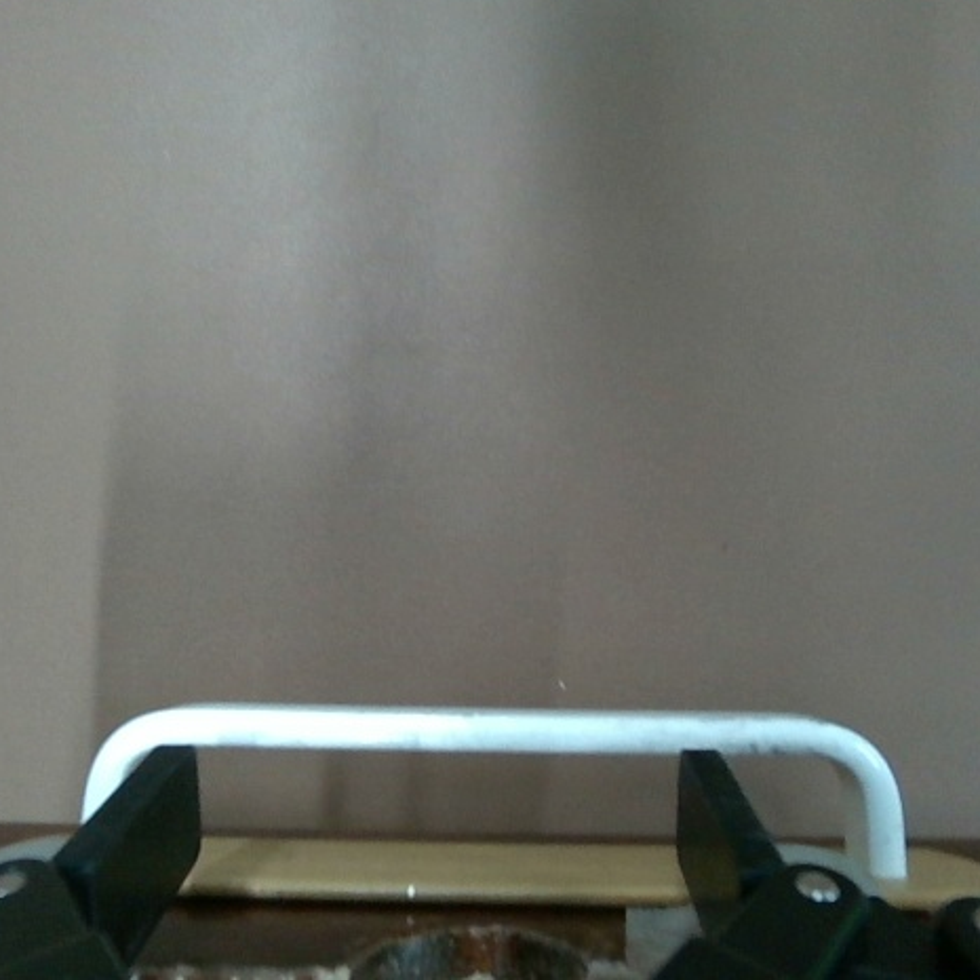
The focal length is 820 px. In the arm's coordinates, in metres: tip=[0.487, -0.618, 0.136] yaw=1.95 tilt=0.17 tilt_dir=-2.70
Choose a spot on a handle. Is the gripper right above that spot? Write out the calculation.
Handle: at (485, 730)
Going straight down, the gripper lands at: (468, 679)
Error right in the picture ≈ 0.009 m
Error up in the picture ≈ 0.010 m (measured parallel to the ground, though from here the point appears below the landing spot)
Picture right, in the arm's axes = (cos(yaw), sin(yaw)) = (cos(1.95), sin(1.95)) = (-0.370, 0.929)
Picture up, in the arm's axes = (-sin(yaw), cos(yaw)) = (-0.929, -0.370)
Move = error right × picture right + error up × picture up = 0.009 × (-0.370, 0.929) + 0.010 × (-0.929, -0.370) = (-0.013, 0.005) m
Goal = tip + move = (0.487, -0.618) + (-0.013, 0.005) = (0.474, -0.613) m
Distance to move = √((-0.013)² + 0.005²) = 0.014 m
Lined up (within 0.02 m)? 0.014 < 0.02, so yes
